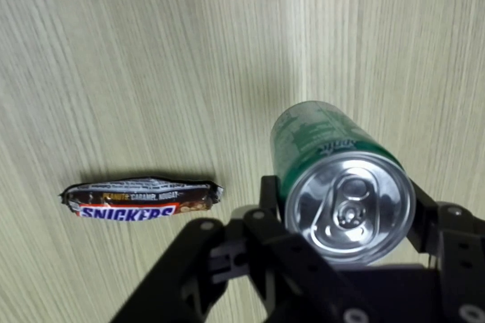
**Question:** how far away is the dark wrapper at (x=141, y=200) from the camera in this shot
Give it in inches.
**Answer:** Approximately 10.9 inches.

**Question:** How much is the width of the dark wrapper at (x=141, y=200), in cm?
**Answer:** Probably around 3.7 centimetres.

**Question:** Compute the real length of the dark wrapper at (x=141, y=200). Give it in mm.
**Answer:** Around 129 millimetres, longest side.

